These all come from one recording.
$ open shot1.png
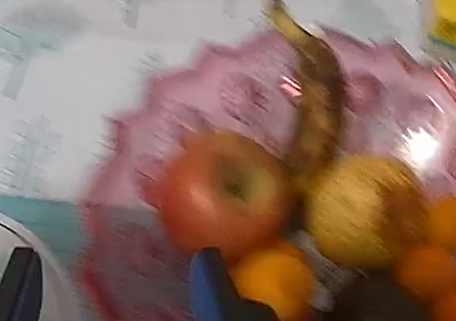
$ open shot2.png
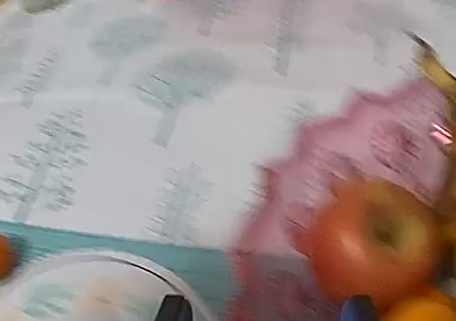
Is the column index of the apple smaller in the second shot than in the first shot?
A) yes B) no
B) no
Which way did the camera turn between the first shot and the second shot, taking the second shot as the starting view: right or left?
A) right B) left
A) right
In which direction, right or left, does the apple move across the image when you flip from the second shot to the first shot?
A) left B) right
A) left
